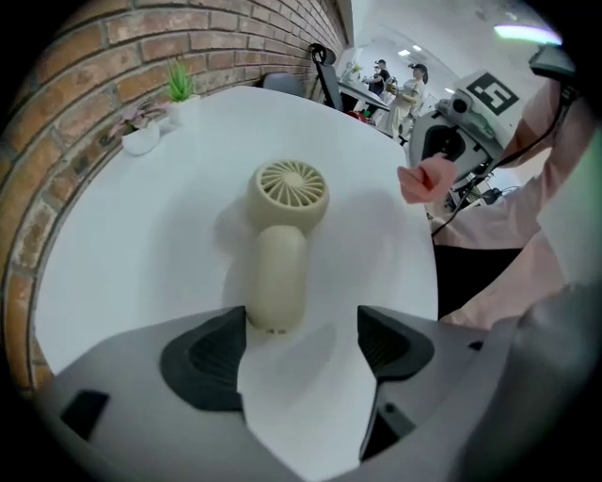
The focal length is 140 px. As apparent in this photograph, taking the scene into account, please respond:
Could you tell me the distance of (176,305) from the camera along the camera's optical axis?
8.6cm

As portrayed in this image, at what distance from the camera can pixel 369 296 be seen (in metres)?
0.130

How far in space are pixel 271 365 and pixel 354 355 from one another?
2.90 inches

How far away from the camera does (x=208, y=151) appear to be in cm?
15.6

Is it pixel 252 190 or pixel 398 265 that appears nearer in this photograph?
pixel 252 190

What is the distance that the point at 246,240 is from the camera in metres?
0.124

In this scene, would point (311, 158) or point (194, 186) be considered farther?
point (311, 158)

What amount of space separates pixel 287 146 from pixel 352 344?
26.6 centimetres

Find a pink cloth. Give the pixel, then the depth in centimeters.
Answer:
(425, 179), 10.6 centimeters

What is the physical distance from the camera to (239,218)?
0.131 meters

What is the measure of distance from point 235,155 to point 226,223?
0.107 metres

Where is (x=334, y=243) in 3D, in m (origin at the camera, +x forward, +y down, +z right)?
(0.144, 0.004, 0.033)

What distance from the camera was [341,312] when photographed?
0.386 ft

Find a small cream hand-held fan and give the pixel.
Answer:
(283,240)

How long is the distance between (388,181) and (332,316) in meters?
0.244

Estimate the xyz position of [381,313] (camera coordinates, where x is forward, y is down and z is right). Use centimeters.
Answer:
(6.9, 4.3, 4.5)

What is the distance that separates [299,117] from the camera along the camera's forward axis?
255 mm

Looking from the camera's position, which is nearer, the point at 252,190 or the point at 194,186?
the point at 252,190

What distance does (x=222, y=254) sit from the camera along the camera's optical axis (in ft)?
0.371
